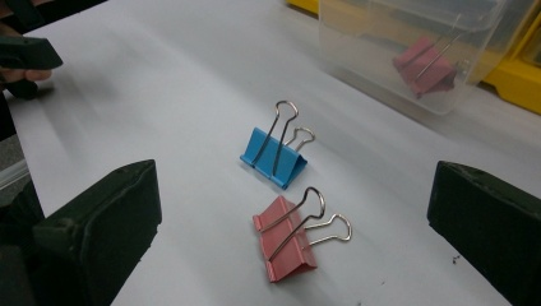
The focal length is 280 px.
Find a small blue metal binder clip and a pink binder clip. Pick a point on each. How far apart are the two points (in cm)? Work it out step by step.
Small blue metal binder clip: at (269, 156), depth ≈ 19.2 cm
Pink binder clip: at (286, 246), depth ≈ 15.1 cm
Gap across the image ≈ 5.0 cm
Depth gap = 19.2 - 15.1 = 4.1 cm
Straight-line distance = √(gap across the image² + depth gap²) = √(5.0² + 4.1²) = 6.5 cm
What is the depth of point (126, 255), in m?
0.07
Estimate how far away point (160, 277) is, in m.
0.17
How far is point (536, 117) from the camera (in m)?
0.20
